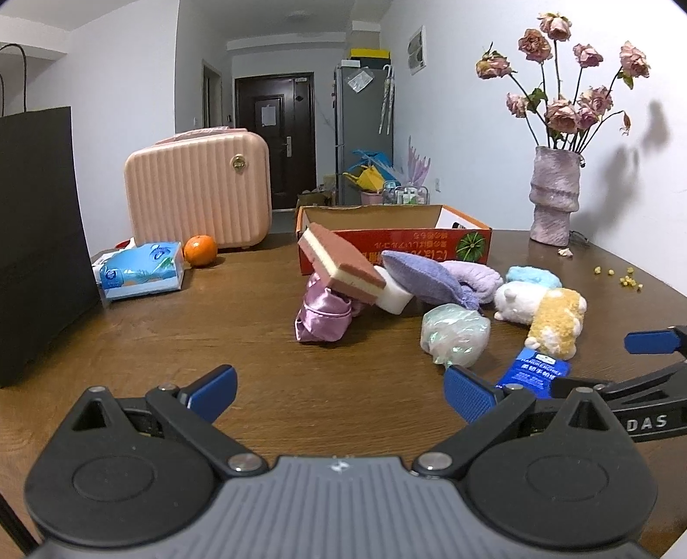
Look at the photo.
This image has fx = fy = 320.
shallower of the point at x=110, y=202 and the point at x=424, y=377: the point at x=424, y=377
farther from viewpoint the point at x=509, y=138 vs the point at x=293, y=34: the point at x=293, y=34
range offset the point at x=198, y=122 behind the point at x=405, y=348: 2.54 m
the point at x=276, y=121 distance to camera: 4.34 m
the point at x=424, y=377 → the point at x=276, y=121 length: 4.84 m
real distance the point at x=509, y=138 to the point at x=293, y=34: 4.01 m
